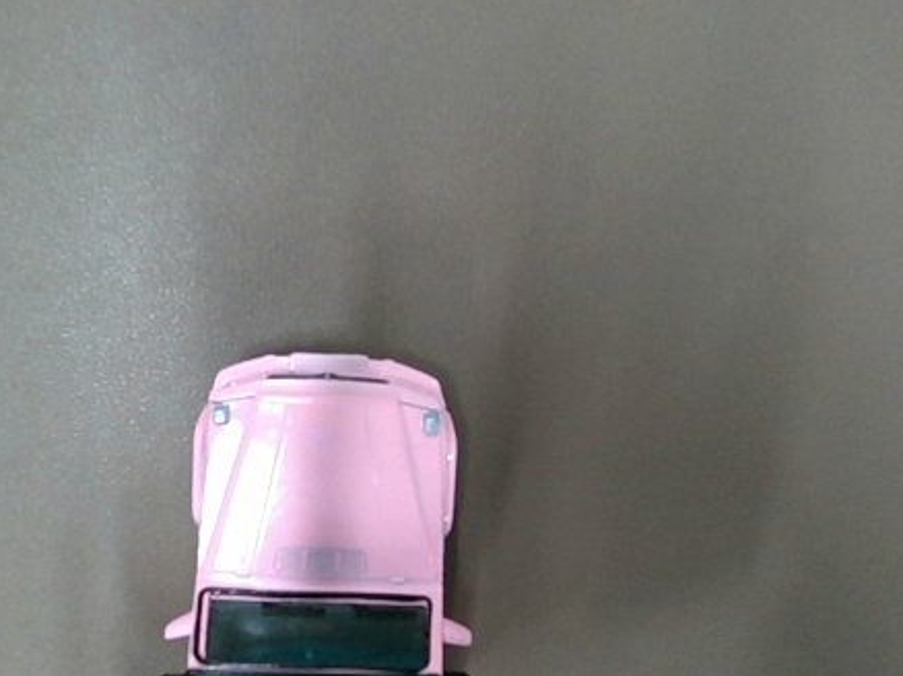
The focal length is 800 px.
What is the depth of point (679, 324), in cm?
17.4
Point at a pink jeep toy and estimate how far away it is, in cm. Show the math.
Location: (324, 454)
Edge pixels: (316, 668), (323, 355)
Apparent size = √((323 - 316)² + (668 - 355)²) = 313 px
Real size ≈ 5.7 cm
Depth = focal length × real size / apparent size = 800 × 5.7 / 313 = 14.6 cm
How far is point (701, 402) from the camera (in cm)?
17.6
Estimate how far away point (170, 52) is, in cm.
16.2
